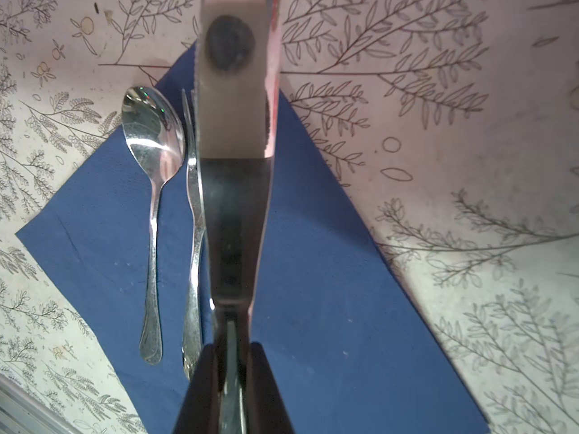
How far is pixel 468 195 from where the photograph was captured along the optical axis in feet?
0.416

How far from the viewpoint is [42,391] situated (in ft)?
0.805

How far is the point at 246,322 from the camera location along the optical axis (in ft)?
0.280

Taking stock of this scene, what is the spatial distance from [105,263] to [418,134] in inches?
7.16

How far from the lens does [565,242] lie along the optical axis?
0.414 ft

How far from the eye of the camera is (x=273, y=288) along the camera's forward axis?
0.509 ft

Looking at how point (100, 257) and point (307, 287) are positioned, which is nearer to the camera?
point (307, 287)

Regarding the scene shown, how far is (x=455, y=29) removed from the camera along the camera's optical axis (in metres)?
0.110

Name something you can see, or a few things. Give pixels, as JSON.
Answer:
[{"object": "knife", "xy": [236, 114]}]

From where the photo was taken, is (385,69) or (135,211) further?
(135,211)

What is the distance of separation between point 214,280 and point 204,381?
0.023 meters

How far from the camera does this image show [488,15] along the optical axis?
4.23 inches

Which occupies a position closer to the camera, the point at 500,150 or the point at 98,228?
the point at 500,150

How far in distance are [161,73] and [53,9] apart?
0.073 meters

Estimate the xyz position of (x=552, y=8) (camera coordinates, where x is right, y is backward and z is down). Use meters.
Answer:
(0.079, -0.105, -0.060)

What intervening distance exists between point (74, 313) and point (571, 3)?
29.1 centimetres

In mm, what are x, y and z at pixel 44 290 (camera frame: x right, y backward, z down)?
(-186, -205, 53)

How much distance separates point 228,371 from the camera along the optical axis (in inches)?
3.35
